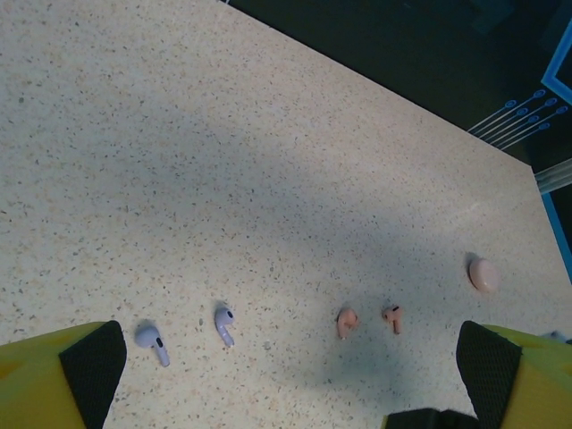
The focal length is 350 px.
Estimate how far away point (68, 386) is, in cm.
7.2
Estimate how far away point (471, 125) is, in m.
0.662
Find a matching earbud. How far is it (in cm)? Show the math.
Pixel: (147, 337)
Edges: (139, 328), (168, 357)
Apparent size = √((168 − 139)² + (357 − 328)²) = 41 px
Physical size ≈ 3.2 cm
Depth = focal length × physical size / apparent size = 350 × 3.2 / 41 = 27.3 cm
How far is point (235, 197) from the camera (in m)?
0.352
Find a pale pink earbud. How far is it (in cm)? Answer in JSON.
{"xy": [391, 315], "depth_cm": 38.4}
